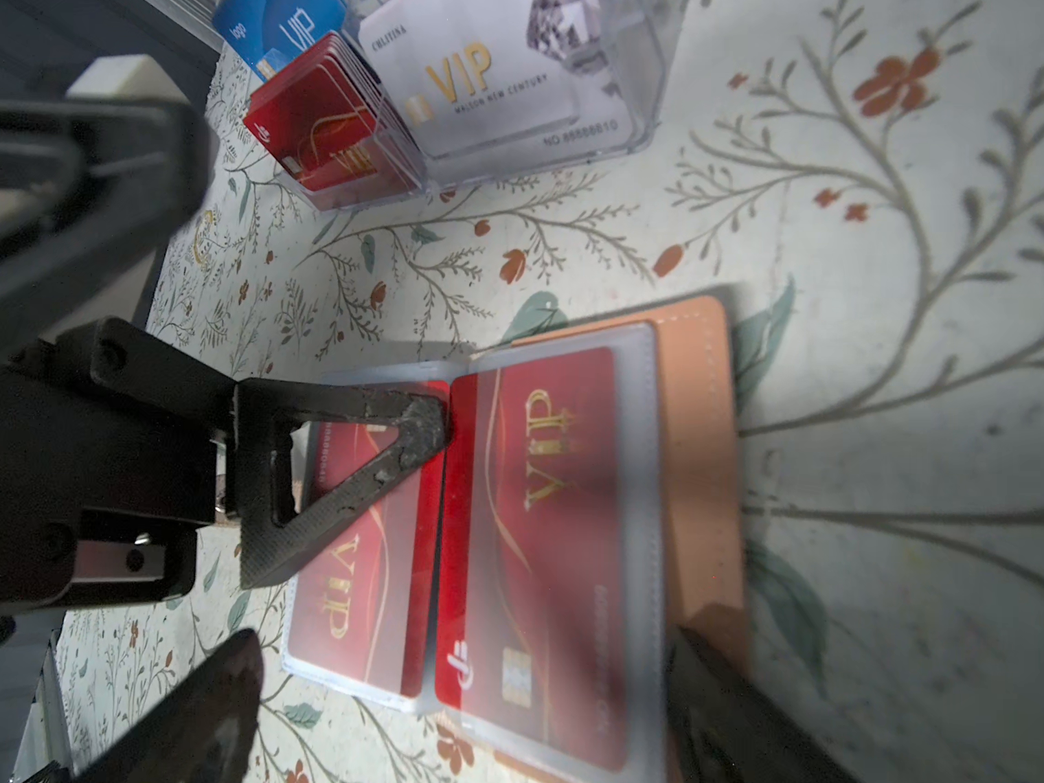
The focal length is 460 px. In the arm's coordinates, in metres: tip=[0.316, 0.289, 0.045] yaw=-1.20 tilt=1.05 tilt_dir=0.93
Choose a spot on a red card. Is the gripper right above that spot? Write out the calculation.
Red card: pixel (529, 621)
Spot straight below the gripper: (526, 644)
Gap right in the image ≈ 0.002 m
Gap up in the image ≈ 0.005 m
Image right, in the arm's axes = (cos(yaw), sin(yaw)) = (cos(-1.20), sin(-1.20)) = (0.362, -0.932)
Image up, in the arm's axes = (-sin(yaw), cos(yaw)) = (0.932, 0.362)
Move = gap right × image right + gap up × image up = 0.002 × (0.362, -0.932) + 0.005 × (0.932, 0.362) = (0.005, 0.000) m
Goal = tip + move = (0.316, 0.289) + (0.005, 0.000) = (0.321, 0.289) m
Distance to move = √(0.005² + 0.000²) = 0.005 m
Lined up (within 0.02 m)? 0.005 < 0.02, so yes
